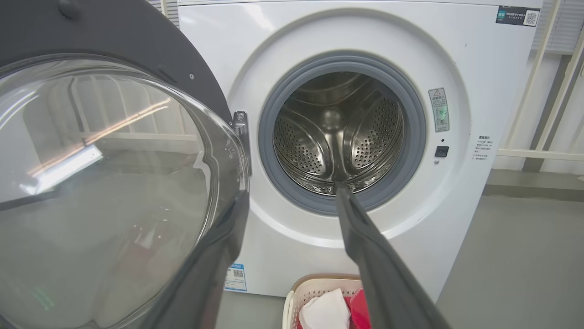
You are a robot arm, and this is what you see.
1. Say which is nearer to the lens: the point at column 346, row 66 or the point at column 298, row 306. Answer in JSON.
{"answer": "point at column 346, row 66"}
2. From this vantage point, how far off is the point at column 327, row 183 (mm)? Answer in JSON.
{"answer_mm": 516}
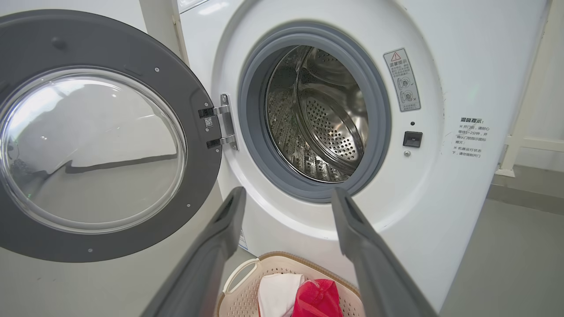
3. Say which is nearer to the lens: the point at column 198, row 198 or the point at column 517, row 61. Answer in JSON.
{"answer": "point at column 517, row 61"}
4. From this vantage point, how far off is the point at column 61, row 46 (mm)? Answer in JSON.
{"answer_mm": 311}
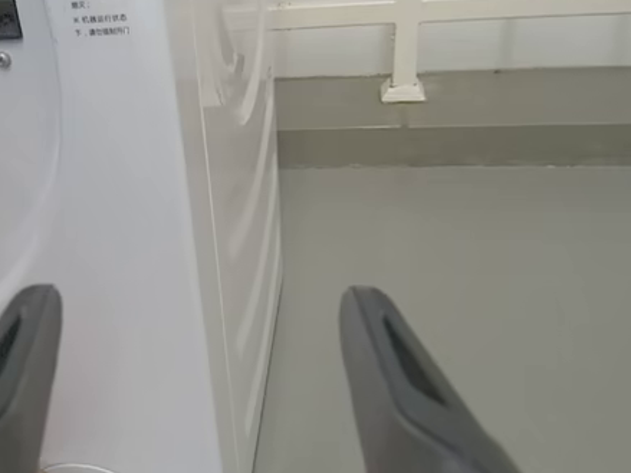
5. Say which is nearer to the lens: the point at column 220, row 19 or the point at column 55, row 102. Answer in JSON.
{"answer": "point at column 55, row 102"}
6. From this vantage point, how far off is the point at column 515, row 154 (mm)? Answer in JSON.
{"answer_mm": 1222}
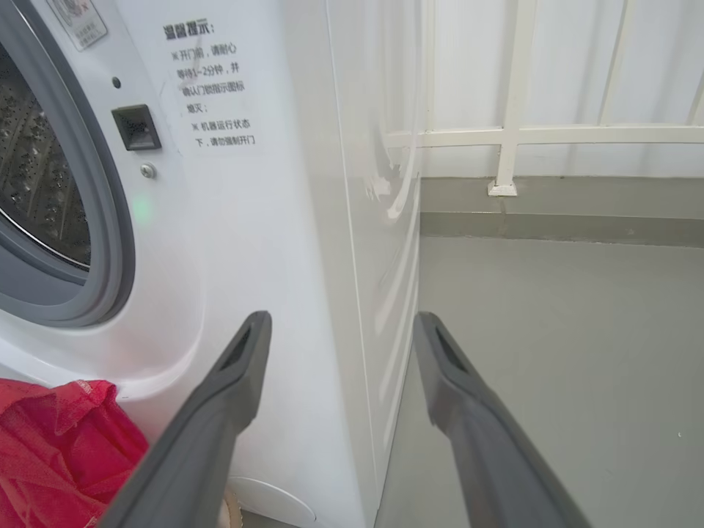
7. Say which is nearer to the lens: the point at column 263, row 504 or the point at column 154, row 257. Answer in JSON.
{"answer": "point at column 154, row 257"}
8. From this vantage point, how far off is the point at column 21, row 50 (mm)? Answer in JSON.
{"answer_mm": 172}
